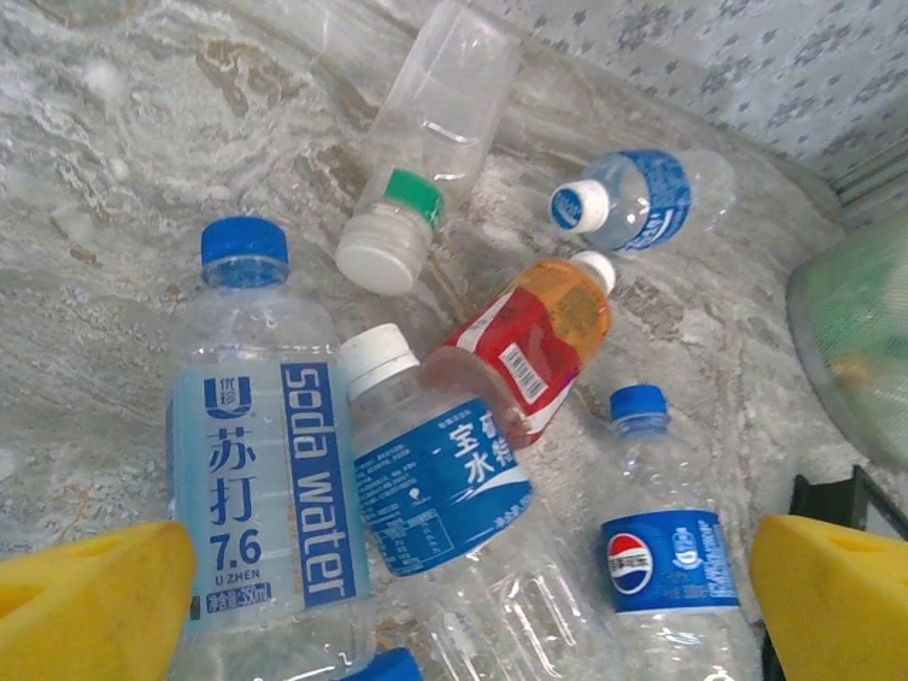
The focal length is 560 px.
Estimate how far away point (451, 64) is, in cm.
28.4
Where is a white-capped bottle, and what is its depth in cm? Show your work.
Location: (632, 199)
Edges: (641, 151), (641, 248)
Span in pixels = 248 - 151 = 97 px
Real span ~ 6.0 cm
Depth = focal length * real span / span in pixels = 560 * 6.0 / 97 = 34.6 cm
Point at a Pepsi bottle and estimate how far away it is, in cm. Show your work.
Location: (683, 630)
Edges: (608, 556), (719, 526)
Span in pixels = sqrt((719 - 608)**2 + (556 - 526)**2) = 115 px
Real span ~ 5.3 cm
Depth = focal length * real span / span in pixels = 560 * 5.3 / 115 = 25.8 cm
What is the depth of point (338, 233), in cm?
28.1
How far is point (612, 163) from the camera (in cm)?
34.2
